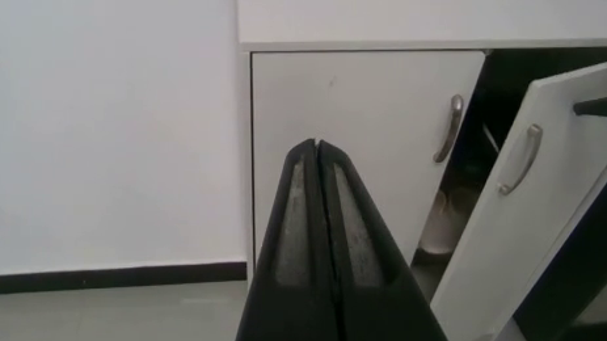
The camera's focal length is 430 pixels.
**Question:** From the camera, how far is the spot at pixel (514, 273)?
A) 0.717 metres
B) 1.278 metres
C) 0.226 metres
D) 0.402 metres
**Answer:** A) 0.717 metres

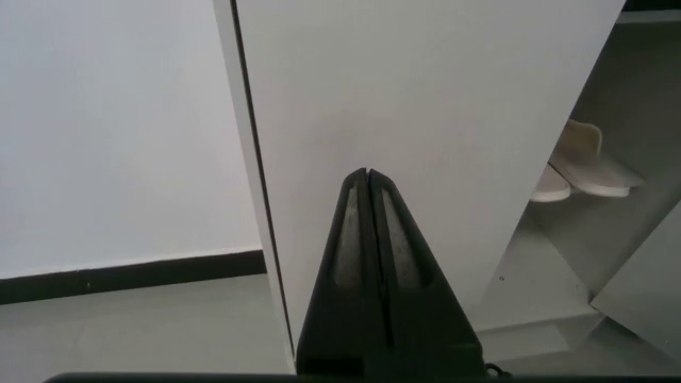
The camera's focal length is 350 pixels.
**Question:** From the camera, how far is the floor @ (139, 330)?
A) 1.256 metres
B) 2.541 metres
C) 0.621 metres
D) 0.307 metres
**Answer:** C) 0.621 metres

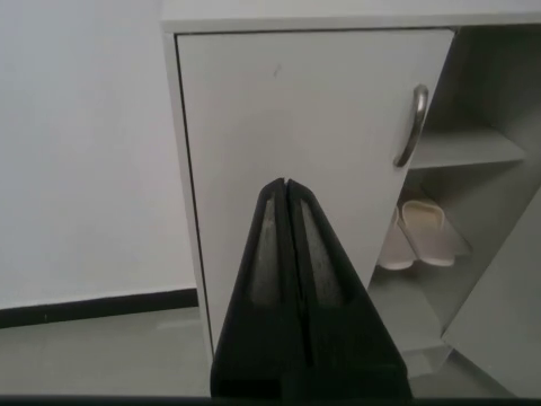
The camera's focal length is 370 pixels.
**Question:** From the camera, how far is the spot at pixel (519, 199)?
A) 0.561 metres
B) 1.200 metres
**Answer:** A) 0.561 metres

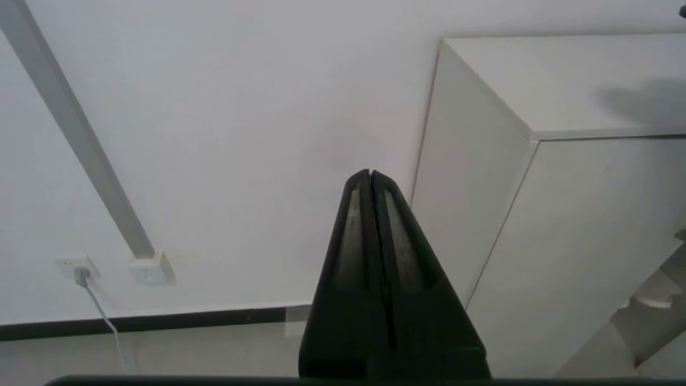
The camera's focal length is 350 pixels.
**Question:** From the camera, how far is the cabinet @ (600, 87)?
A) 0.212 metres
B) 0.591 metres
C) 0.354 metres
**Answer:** C) 0.354 metres

